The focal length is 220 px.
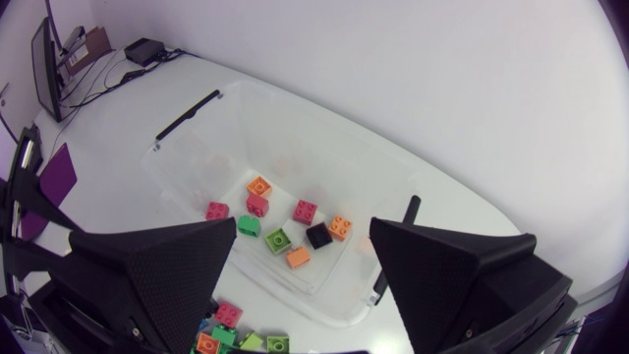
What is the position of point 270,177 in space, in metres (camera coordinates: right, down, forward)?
(-0.062, 0.021, 0.397)

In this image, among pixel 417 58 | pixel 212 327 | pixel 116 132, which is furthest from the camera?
pixel 116 132

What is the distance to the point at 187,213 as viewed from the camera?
181mm

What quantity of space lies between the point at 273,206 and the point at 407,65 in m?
0.364

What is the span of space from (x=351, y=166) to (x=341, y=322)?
18.4 centimetres

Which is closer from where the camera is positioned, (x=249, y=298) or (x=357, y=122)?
(x=249, y=298)

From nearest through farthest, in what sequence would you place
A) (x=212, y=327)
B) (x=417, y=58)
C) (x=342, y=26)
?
(x=212, y=327)
(x=417, y=58)
(x=342, y=26)

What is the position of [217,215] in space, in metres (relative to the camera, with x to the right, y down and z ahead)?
(-0.143, 0.081, 0.338)

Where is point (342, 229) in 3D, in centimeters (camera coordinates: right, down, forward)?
(5.8, 10.0, 34.0)

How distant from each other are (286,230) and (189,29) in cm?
72.4

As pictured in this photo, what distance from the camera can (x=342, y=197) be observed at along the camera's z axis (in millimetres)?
323

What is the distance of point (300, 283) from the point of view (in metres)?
0.308

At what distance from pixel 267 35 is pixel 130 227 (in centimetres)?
52.8

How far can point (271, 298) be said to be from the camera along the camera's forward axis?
0.955 ft

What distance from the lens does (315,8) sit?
0.377m

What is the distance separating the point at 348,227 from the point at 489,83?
372 millimetres

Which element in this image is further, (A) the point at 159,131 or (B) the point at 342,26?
(A) the point at 159,131

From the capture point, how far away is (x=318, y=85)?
518mm

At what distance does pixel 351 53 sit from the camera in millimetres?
415

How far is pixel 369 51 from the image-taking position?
1.285ft

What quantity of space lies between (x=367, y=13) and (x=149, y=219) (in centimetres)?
55.9

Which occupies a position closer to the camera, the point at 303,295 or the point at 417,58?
the point at 303,295

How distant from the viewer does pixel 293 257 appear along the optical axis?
300 millimetres
